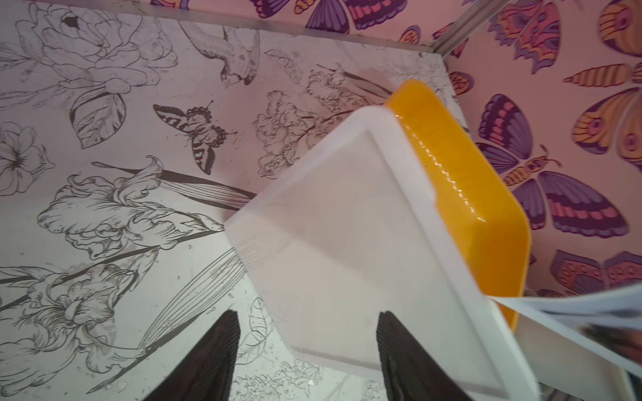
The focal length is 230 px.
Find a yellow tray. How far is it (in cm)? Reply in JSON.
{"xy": [478, 206], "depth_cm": 45.1}
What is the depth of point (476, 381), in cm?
12.2
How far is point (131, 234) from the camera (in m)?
0.232
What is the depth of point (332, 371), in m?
0.282
